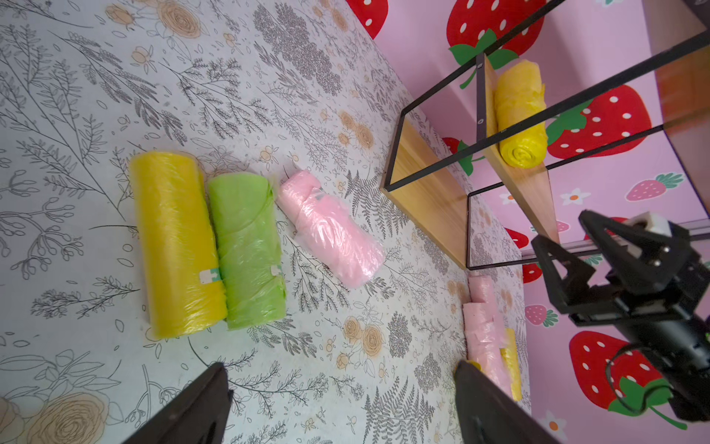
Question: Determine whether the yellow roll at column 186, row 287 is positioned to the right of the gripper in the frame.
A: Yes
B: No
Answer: B

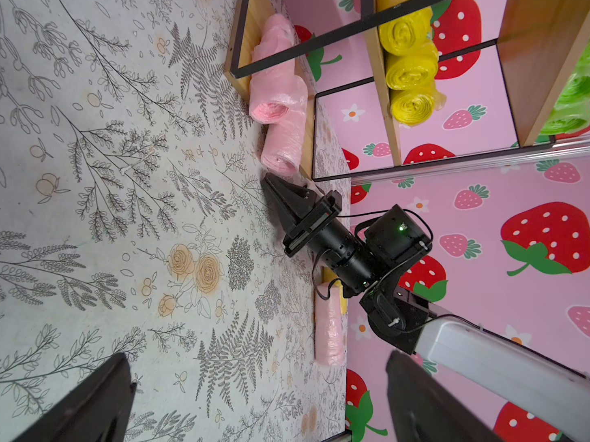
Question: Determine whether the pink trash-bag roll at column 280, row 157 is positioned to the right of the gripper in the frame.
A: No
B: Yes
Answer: B

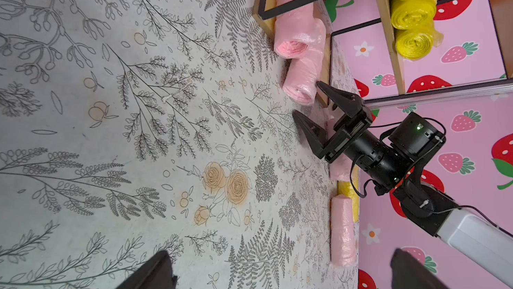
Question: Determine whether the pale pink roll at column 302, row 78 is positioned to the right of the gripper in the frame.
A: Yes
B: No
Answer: A

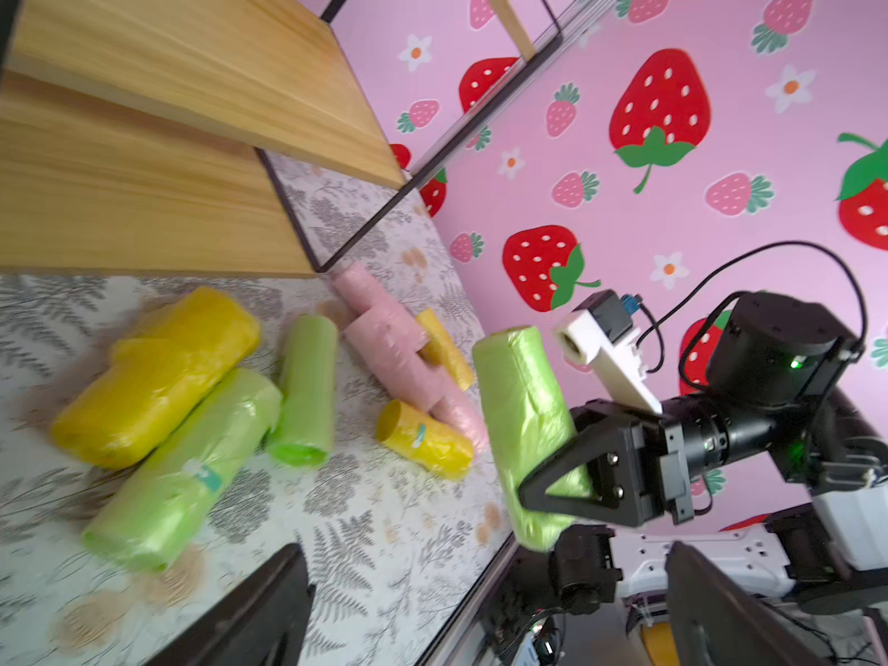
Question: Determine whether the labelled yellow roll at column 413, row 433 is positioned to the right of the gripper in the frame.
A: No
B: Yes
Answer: A

